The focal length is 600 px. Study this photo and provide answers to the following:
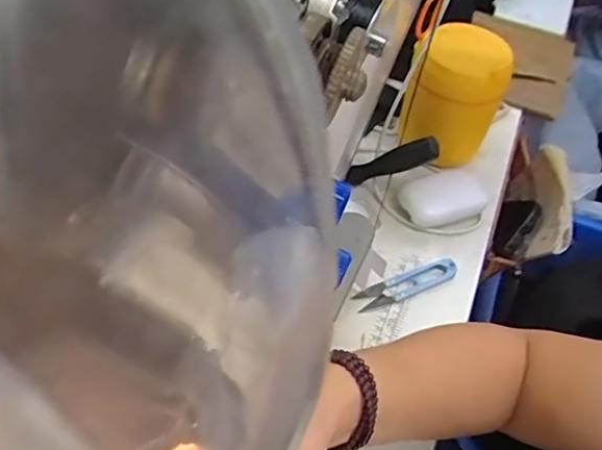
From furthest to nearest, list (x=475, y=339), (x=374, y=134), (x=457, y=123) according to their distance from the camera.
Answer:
(x=374, y=134), (x=457, y=123), (x=475, y=339)

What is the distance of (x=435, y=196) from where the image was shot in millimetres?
581

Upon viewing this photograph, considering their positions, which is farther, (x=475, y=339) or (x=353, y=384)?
(x=475, y=339)

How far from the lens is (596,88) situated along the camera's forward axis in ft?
3.488

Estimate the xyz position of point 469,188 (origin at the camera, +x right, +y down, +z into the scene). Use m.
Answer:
(0.166, -0.036, 0.594)

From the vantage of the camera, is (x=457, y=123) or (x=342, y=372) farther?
(x=457, y=123)

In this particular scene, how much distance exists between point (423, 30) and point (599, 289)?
31.5 cm

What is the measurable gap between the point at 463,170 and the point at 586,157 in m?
0.452

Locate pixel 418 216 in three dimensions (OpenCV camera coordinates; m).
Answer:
(0.112, -0.008, 0.575)

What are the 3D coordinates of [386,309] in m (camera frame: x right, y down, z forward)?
(0.074, 0.073, 0.520)

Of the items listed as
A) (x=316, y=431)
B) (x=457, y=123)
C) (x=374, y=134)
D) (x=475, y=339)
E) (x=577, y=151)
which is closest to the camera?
(x=316, y=431)

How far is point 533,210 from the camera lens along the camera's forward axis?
0.638m

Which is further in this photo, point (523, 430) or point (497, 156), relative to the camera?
point (497, 156)

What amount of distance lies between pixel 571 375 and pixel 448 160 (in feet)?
1.023

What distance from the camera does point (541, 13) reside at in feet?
3.093

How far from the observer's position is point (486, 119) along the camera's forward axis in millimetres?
590

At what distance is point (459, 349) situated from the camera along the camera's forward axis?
36.6 centimetres

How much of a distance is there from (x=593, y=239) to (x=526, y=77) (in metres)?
0.251

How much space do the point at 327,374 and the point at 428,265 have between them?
0.287 m

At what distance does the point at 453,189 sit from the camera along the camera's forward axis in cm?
58.9

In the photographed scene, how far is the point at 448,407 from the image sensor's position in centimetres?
34.6

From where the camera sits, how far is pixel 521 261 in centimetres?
62.1
